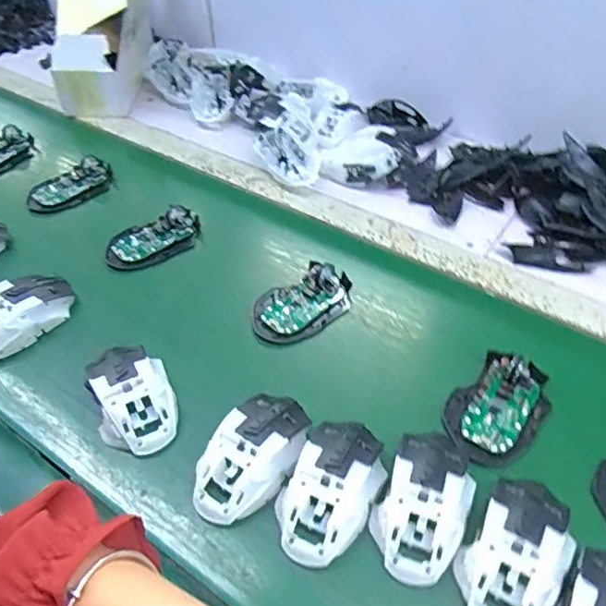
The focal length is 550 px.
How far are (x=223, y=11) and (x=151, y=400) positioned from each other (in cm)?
77.9

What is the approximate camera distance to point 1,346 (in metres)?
0.527

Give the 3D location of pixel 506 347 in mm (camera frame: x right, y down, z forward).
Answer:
(202, 44, 543)

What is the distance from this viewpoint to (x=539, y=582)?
36.3cm

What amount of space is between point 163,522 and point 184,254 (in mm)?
315

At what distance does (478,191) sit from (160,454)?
0.516m

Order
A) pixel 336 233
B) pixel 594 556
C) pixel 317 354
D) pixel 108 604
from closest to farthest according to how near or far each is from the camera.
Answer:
pixel 108 604
pixel 594 556
pixel 317 354
pixel 336 233

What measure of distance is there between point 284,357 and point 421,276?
186mm

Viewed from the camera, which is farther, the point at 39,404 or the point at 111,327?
the point at 111,327

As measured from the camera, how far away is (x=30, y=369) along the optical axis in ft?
1.748

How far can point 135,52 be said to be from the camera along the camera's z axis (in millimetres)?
914

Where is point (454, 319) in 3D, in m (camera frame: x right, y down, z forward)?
(0.156, 0.017, 0.566)

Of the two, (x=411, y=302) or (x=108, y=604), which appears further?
(x=411, y=302)

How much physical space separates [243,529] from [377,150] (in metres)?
0.525

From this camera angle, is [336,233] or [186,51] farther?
[186,51]

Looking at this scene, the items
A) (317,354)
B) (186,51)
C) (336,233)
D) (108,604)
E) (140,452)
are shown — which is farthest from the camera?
(186,51)

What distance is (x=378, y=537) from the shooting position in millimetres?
400

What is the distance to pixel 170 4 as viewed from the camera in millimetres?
1009

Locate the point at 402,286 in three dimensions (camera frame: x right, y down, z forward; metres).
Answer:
(0.109, -0.018, 0.602)

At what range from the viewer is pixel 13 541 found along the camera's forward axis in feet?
0.912

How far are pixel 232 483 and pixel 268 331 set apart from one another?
6.78 inches

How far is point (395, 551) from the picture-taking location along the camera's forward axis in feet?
1.289

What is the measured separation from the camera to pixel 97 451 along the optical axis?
46.6 cm
